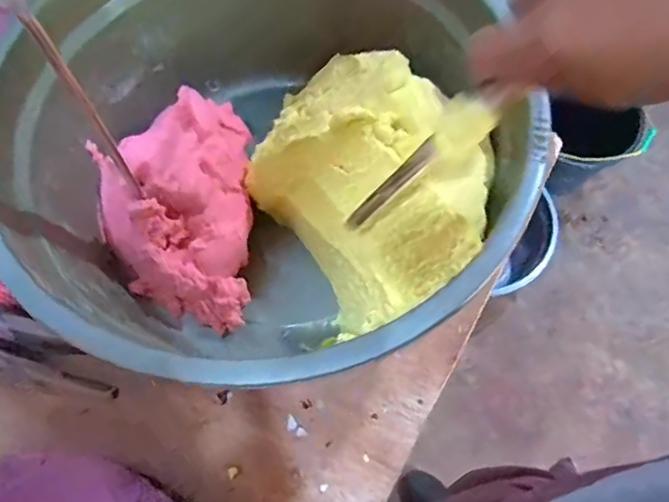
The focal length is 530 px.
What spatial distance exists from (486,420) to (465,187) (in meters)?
1.06

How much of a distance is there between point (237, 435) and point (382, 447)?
0.13 metres

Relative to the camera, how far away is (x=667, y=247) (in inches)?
56.24

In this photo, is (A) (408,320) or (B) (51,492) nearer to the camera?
(A) (408,320)

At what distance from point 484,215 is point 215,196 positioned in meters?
0.23

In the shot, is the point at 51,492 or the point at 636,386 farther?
the point at 636,386

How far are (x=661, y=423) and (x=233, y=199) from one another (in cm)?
121.6

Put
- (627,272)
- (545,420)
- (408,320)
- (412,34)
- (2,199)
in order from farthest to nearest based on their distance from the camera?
(627,272) → (545,420) → (412,34) → (2,199) → (408,320)

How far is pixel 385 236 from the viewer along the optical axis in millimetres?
410

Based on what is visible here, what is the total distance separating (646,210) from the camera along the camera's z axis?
57.49 inches

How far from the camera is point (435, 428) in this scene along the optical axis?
51.67 inches

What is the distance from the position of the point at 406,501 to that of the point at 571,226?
869 mm

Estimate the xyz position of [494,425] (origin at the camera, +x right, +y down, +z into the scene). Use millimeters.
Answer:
(400, 436, 1284)

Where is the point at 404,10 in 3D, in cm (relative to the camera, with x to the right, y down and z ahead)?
(6.2, -21.2, 48.7)

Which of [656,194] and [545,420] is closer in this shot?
[545,420]

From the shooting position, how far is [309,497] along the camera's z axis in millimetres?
430

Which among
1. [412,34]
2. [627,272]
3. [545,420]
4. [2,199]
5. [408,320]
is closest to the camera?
[408,320]

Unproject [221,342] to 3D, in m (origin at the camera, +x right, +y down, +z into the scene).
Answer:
(-0.105, 0.085, 0.494)

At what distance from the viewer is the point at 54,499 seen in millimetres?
416

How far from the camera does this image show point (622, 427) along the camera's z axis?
1205mm

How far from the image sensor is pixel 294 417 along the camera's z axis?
461mm

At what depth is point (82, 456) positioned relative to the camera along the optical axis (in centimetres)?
42.5

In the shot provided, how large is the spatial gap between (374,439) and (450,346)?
4.33 inches
